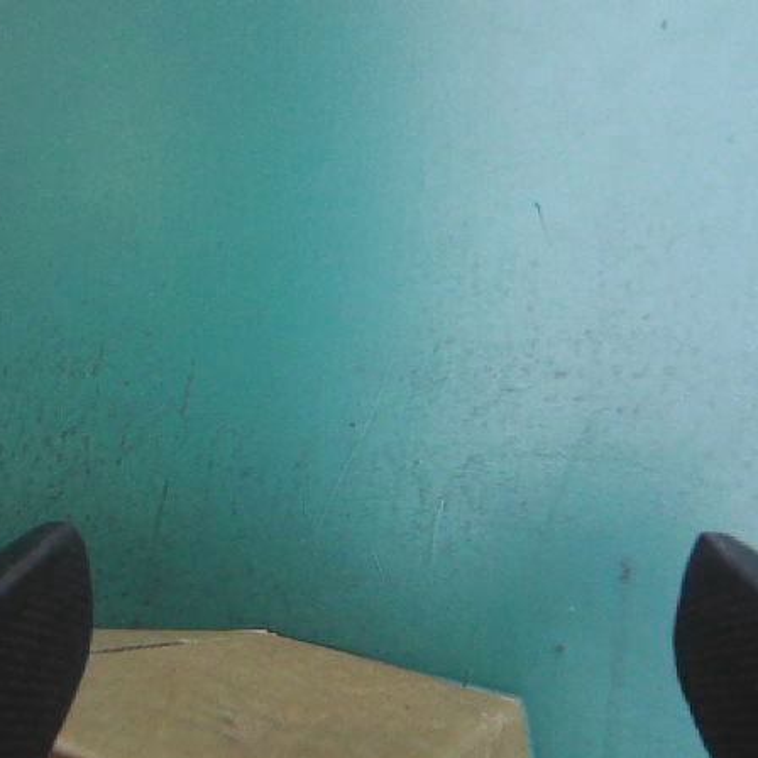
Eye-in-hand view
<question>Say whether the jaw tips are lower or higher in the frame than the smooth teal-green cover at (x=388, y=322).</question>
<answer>Lower</answer>
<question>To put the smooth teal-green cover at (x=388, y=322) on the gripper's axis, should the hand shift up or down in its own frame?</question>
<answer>Down</answer>
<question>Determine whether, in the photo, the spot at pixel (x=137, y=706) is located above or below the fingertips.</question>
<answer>Below</answer>
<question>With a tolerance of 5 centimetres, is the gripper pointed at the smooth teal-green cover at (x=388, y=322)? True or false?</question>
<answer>True</answer>
